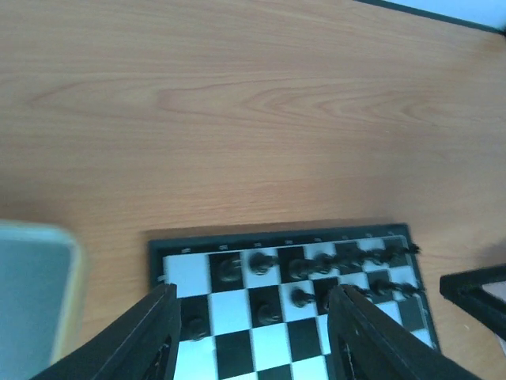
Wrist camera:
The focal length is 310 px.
quick check: the board seen at x=236, y=347 left or right of the tool tip
Tell me briefly. -> Left!
quick check: the black pawn seen at x=301, y=298 left or right of the tool tip
Tell me briefly. -> Right!
Is it an upward or downward move in the gripper's image to point at the board seen at x=236, y=347? Answer in a sentence. -> Camera frame says down.
What's the depth to the black pawn seen at x=301, y=298? A rough figure will do. Answer in a sentence. -> That's 0.27 metres.
